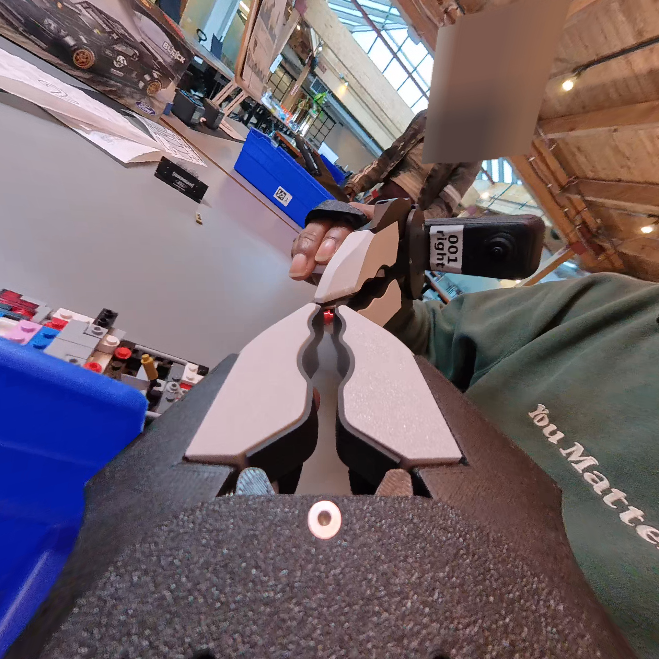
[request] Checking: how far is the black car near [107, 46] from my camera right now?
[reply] 410 mm
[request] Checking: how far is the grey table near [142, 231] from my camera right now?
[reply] 280 mm
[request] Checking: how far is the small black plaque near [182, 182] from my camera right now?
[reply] 398 mm
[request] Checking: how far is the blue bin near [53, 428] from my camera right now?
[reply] 73 mm
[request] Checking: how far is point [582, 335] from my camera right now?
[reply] 292 mm
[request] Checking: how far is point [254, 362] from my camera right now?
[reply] 90 mm
